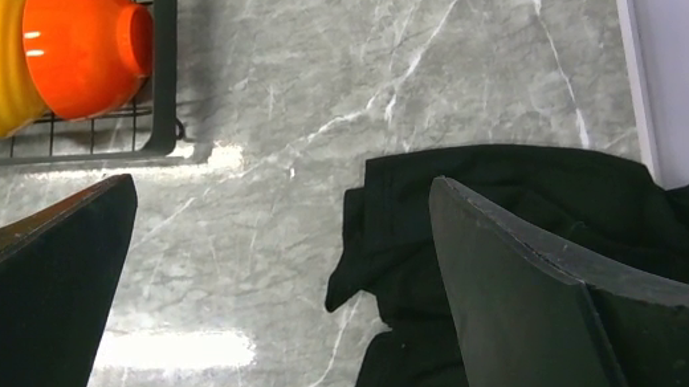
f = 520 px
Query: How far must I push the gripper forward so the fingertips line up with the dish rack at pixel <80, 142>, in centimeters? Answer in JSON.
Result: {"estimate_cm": 18.9}
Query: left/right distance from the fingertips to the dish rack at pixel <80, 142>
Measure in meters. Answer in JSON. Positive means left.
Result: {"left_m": 0.183}
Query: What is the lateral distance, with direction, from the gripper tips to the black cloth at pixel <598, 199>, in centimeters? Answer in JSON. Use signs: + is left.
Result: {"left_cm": -21.4}
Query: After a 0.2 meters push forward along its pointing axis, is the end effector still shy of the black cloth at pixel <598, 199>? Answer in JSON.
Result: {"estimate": false}
